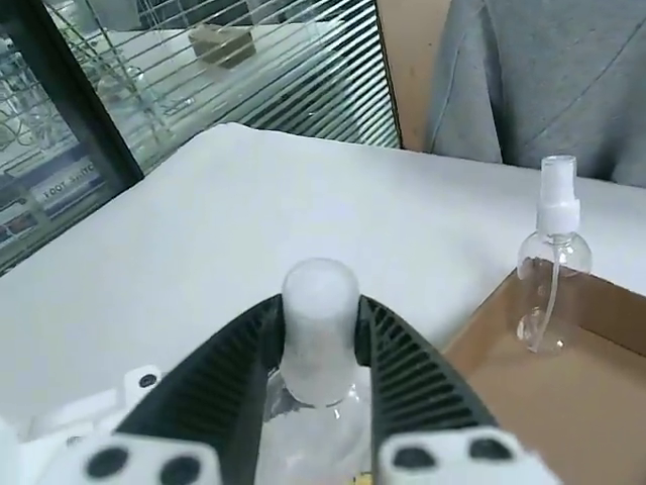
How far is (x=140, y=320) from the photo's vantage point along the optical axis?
471mm

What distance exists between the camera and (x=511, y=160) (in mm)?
579

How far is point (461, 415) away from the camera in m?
0.086

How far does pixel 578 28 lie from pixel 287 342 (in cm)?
44.1

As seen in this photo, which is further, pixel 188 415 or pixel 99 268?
pixel 99 268

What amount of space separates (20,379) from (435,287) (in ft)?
1.360

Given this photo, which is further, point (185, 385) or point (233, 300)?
point (233, 300)

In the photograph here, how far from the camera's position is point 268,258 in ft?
1.654

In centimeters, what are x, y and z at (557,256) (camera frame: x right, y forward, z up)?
(14.4, 29.3, -0.9)

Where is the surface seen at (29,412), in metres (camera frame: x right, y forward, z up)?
(-0.275, 0.412, -0.154)

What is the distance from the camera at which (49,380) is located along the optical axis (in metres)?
0.437

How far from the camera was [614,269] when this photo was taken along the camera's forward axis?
411mm

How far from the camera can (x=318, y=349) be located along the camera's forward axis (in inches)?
5.25

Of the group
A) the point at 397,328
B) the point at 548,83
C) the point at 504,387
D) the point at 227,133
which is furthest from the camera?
the point at 227,133

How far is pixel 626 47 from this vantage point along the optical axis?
0.409 meters

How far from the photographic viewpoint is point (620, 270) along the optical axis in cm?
41.0

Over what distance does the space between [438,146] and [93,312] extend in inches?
18.51

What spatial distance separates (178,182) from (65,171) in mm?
166

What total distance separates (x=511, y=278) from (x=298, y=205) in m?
0.299

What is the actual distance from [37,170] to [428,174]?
552mm

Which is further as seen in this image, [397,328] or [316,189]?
[316,189]

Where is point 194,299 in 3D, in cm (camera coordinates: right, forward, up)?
(-14.5, 47.7, -5.9)

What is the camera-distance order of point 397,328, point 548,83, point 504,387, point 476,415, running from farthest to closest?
point 548,83
point 504,387
point 397,328
point 476,415
